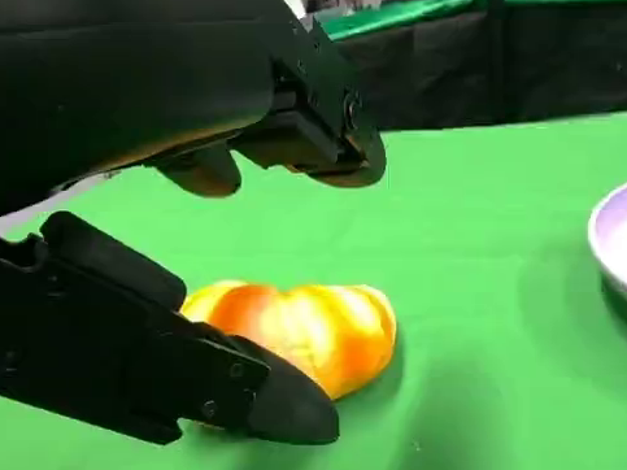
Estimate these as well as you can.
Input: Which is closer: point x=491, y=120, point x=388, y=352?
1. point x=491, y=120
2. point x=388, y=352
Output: 2. point x=388, y=352
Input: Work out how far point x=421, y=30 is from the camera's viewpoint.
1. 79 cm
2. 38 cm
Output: 1. 79 cm
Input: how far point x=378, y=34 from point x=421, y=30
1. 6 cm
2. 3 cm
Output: 1. 6 cm
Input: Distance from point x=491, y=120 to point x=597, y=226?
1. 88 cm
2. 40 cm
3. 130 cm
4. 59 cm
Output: 4. 59 cm
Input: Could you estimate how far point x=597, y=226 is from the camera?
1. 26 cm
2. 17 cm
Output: 1. 26 cm
